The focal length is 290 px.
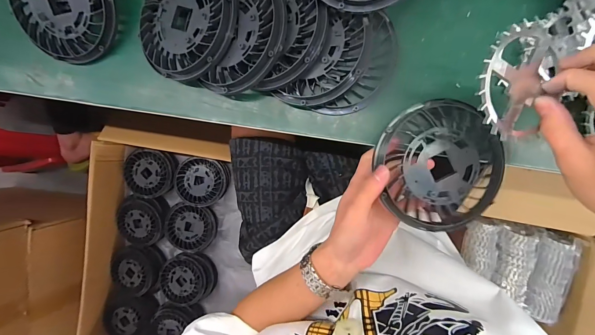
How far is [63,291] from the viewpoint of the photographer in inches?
35.53

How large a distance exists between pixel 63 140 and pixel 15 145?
0.476 feet

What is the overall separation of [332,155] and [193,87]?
25.9 cm

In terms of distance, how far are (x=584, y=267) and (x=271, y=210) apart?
0.83 m

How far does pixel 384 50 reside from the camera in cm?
32.9

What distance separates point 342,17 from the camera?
0.31 m

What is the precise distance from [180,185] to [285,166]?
0.42m

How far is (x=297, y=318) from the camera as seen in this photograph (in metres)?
0.37

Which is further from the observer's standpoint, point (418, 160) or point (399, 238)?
point (399, 238)

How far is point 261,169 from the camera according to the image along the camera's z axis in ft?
1.61

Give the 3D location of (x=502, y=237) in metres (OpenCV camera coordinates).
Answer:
(0.546, 0.186, 0.777)

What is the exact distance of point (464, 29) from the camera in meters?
0.32

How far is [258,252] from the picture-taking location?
0.51 meters

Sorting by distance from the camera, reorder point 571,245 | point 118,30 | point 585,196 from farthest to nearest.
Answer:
point 571,245 > point 118,30 > point 585,196

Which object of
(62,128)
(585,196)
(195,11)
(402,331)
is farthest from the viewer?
(62,128)

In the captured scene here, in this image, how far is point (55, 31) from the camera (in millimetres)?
365

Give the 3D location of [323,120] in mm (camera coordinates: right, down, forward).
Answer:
(30, -55, 347)

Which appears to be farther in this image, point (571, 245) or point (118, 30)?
point (571, 245)

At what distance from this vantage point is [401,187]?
296 millimetres

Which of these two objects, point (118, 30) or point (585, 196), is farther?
point (118, 30)

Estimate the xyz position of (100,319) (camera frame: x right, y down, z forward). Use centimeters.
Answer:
(-57.0, 43.9, 84.6)

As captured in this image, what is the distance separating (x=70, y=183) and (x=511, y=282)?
1800 millimetres

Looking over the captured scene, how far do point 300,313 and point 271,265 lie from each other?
0.410 ft
